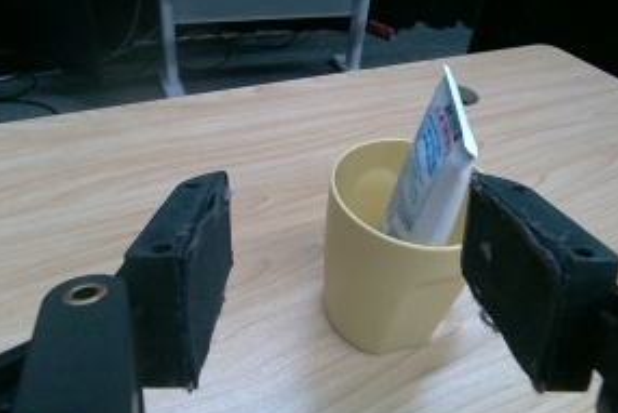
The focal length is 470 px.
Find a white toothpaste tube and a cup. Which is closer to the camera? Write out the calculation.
White toothpaste tube: pixel (428, 195), depth ≈ 19.1 cm
Cup: pixel (392, 280), depth ≈ 22.2 cm
Compare the depths: 19.1 < 22.2
Closer to the camera: white toothpaste tube
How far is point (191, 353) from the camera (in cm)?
7.5
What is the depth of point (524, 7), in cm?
130.8
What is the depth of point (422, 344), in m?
0.282
